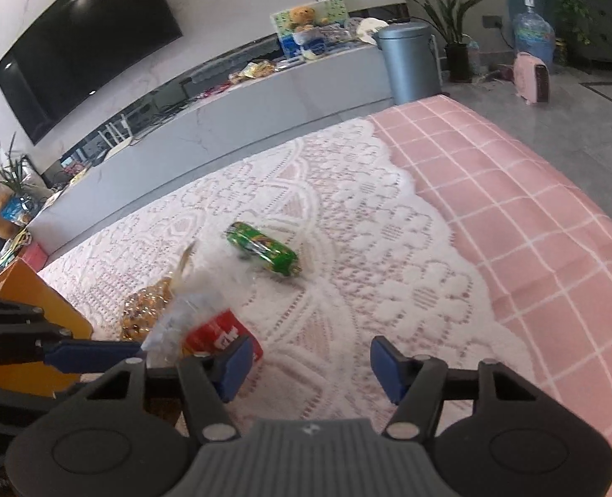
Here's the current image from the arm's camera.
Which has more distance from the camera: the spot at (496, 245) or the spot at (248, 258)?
the spot at (248, 258)
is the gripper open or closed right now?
it's open, with a wide gap between the fingers.
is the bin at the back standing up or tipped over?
it's standing upright.
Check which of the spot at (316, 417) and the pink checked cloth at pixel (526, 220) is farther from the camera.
the pink checked cloth at pixel (526, 220)
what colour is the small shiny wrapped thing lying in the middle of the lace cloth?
mostly green
